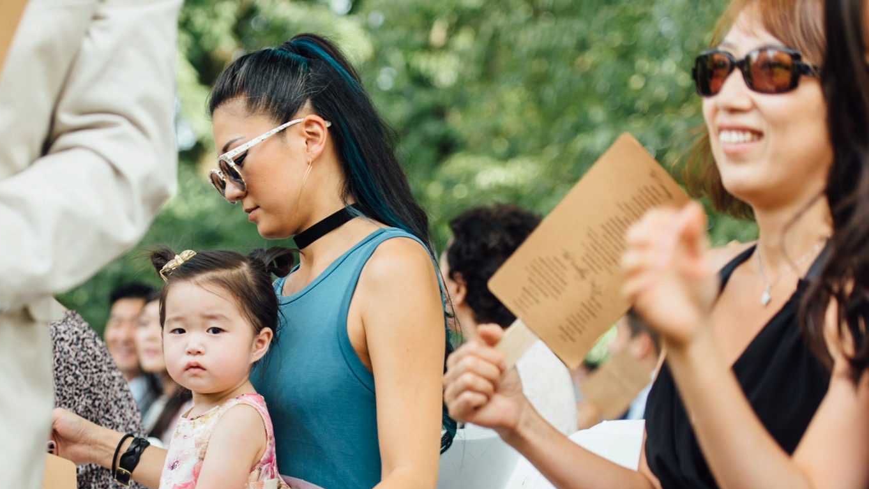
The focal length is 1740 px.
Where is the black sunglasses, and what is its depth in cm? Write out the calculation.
Pixel: (753, 68)
Edge pixels: (693, 72), (818, 68)
Size in the image = √((818 - 693)² + (72 - 68)²) = 125 px
Physical size ≈ 12.1 cm
Distance = focal length · physical size / size in the image = 1740 · 12.1 / 125 = 168.4 cm
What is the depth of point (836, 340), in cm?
161.3
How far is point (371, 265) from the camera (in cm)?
208.9
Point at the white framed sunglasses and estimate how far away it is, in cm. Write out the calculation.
Pixel: (231, 156)
Edge pixels: (211, 183), (332, 122)
Size in the image = √((332 - 211)² + (183 - 122)²) = 136 px
Physical size ≈ 16.9 cm
Distance = focal length · physical size / size in the image = 1740 · 16.9 / 136 = 216.2 cm
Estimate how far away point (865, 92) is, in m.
1.601
